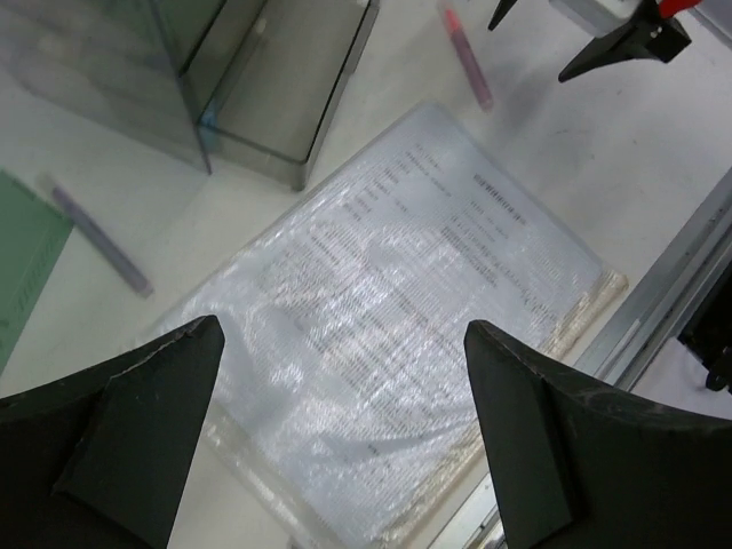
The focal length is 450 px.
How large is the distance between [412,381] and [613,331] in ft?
0.602

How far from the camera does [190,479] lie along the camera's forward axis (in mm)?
299

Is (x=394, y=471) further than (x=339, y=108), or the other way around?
(x=339, y=108)

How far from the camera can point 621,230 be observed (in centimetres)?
39.8

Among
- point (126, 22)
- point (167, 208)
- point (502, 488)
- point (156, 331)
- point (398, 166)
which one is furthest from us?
point (398, 166)

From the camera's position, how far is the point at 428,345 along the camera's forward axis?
1.128 feet

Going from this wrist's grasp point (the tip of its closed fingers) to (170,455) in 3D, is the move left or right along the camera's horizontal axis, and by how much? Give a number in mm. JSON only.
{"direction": "left", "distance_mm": 42}

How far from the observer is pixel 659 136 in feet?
1.411

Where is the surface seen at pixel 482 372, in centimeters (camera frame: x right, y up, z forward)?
(3.6, -2.7, 13.0)

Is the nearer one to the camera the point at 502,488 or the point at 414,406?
the point at 502,488

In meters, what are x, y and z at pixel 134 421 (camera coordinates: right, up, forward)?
(-0.047, -0.030, 0.095)

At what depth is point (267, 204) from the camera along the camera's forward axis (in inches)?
13.84

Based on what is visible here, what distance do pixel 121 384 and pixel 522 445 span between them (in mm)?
86

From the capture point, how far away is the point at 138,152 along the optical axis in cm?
34.6

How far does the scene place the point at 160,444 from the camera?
10.7 centimetres

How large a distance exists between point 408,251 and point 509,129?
154 mm

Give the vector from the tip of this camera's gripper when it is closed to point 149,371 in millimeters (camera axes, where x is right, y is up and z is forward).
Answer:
(-42, -4, -48)

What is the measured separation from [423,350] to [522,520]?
0.245 meters

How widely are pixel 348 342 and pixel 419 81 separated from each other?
0.241 metres

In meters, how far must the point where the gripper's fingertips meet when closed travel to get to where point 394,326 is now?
0.197

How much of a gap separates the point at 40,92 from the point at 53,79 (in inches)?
1.16

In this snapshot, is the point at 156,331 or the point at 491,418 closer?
the point at 491,418

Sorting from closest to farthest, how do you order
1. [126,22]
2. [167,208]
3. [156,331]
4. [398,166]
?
[126,22]
[156,331]
[167,208]
[398,166]

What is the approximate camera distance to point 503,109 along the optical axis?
0.408 meters

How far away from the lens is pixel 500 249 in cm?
37.2

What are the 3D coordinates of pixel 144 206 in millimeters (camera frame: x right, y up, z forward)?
(-160, 55, 336)

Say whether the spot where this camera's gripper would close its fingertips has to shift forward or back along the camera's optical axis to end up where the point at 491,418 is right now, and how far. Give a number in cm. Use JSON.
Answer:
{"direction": "back", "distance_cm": 2.8}
